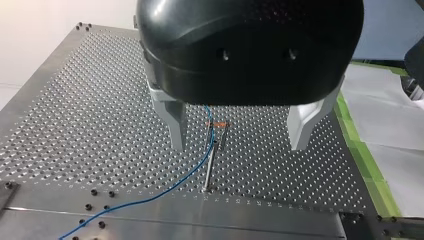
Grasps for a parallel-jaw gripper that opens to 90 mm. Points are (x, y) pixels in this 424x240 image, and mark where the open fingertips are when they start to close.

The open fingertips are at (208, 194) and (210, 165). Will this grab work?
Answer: No

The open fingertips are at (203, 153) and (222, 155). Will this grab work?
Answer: Yes

